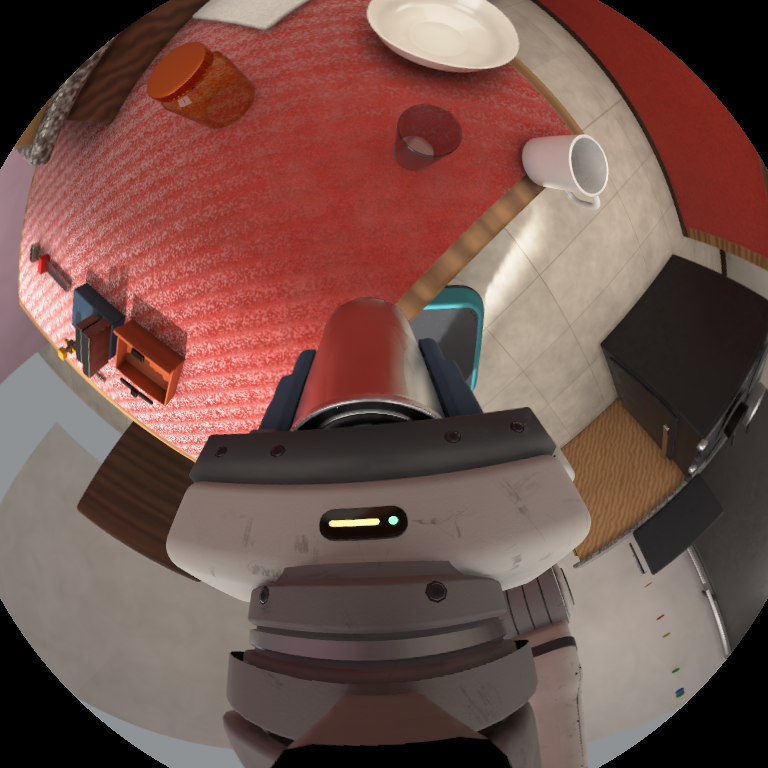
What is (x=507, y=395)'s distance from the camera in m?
1.410

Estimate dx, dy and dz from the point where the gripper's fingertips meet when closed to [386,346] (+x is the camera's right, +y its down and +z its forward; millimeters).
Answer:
(11, 1, -55)

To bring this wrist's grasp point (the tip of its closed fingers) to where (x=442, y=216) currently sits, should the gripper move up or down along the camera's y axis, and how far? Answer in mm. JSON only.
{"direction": "up", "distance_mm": 195}

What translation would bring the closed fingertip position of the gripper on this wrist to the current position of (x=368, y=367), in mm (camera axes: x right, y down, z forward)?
(4, 11, -72)

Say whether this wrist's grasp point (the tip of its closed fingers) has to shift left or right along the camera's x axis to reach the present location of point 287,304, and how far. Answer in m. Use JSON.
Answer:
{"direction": "left", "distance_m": 0.123}

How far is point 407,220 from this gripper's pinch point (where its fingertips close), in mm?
227

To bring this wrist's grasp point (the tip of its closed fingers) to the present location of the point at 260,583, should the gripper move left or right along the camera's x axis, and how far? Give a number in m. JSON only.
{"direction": "left", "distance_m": 0.017}

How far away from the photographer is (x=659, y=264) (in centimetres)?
92.3

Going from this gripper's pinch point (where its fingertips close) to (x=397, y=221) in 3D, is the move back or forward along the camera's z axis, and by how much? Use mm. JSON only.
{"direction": "forward", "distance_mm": 124}

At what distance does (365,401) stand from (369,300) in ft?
0.342

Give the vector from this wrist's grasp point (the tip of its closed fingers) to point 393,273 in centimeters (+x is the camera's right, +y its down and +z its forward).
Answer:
(2.2, -12.7, 16.2)

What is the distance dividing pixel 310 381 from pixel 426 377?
0.046 meters

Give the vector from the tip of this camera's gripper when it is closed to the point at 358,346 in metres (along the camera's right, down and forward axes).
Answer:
(-0.001, 0.001, -0.057)

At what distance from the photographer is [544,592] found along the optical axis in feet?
0.707

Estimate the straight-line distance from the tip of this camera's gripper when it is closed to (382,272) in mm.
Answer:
205

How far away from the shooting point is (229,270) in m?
0.300

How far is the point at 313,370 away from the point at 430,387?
49mm

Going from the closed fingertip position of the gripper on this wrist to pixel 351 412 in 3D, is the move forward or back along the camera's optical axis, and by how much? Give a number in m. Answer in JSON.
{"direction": "back", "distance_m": 0.081}

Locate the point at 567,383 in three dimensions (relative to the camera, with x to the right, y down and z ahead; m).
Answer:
(1.156, -0.003, 1.395)

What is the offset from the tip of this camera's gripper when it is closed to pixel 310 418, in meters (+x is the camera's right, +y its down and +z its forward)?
(-0.012, 0.027, -0.085)
